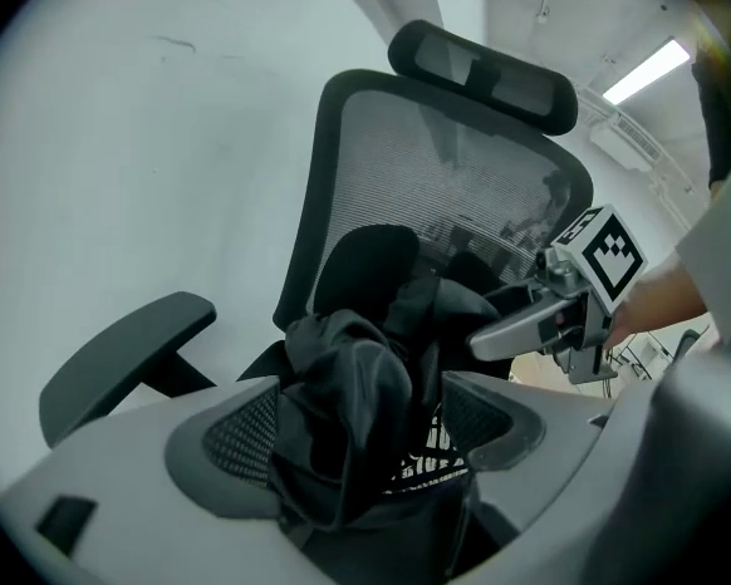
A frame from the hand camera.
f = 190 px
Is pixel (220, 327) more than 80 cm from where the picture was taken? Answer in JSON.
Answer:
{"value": false}
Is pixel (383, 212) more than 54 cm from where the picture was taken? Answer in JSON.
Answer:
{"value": false}
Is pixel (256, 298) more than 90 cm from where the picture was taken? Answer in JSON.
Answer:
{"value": false}
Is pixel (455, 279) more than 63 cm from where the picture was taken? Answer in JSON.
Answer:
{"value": false}
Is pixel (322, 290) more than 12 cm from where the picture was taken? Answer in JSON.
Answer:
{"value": true}
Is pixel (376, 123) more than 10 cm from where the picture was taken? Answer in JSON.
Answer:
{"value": true}
